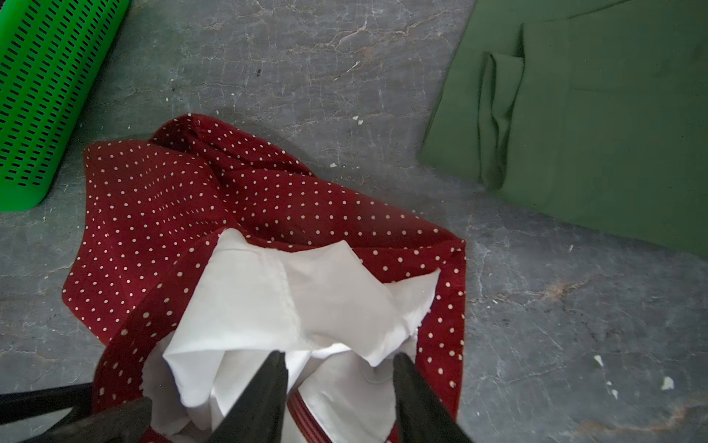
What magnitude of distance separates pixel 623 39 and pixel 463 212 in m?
0.19

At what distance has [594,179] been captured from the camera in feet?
0.66

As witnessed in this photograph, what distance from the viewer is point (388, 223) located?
22.1 centimetres

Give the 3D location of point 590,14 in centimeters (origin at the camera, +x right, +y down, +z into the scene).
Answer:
(23.2, -17.8, 22.9)

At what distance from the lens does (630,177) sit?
7.79 inches

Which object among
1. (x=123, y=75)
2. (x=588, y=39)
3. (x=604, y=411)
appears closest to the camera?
(x=604, y=411)

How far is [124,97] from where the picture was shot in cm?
30.7

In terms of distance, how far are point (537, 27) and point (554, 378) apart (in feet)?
0.98

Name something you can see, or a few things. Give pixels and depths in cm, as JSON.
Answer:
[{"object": "dark green skirt", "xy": [594, 134], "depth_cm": 20.6}]

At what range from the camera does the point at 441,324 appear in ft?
0.66

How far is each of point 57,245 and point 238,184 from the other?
243mm

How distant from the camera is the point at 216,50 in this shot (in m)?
0.30

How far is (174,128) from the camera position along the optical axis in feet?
0.87

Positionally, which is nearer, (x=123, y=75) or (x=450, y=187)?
(x=450, y=187)

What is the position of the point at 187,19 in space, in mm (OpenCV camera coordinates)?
(-193, -237, 312)

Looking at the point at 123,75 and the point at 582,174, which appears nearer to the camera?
the point at 582,174

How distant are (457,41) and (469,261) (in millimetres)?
213

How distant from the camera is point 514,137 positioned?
0.701ft
